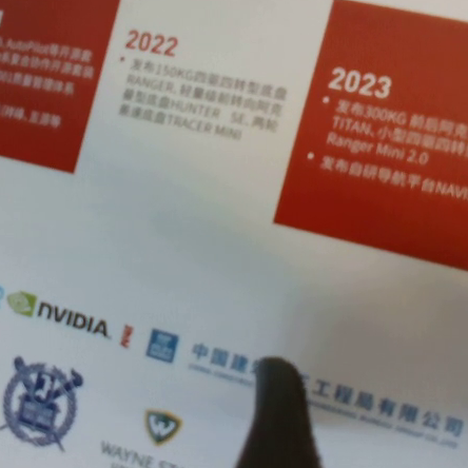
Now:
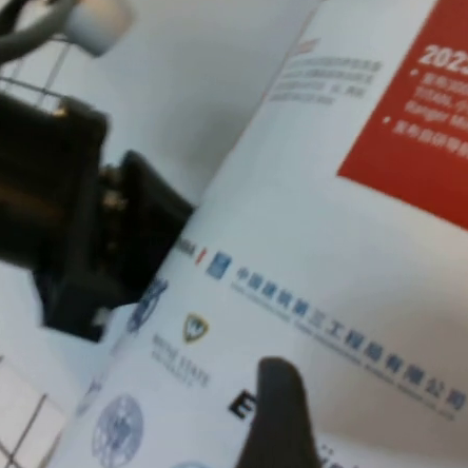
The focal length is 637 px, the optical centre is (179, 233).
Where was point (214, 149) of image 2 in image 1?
out of view
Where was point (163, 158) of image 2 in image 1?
out of view
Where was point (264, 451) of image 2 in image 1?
on the gripper
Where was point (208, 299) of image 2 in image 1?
moved
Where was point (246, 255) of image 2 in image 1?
moved
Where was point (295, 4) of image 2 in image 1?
out of view
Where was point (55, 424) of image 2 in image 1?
out of view
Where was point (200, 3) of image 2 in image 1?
out of view
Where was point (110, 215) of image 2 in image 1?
out of view
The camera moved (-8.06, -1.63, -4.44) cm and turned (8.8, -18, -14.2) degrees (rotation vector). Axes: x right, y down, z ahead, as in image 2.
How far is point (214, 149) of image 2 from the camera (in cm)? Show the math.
Match in image 1: out of view, so can't triangulate
Estimated depth: about 34.9 cm
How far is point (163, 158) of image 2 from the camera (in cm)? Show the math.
Match in image 1: out of view, so can't triangulate
Estimated depth: about 37.0 cm
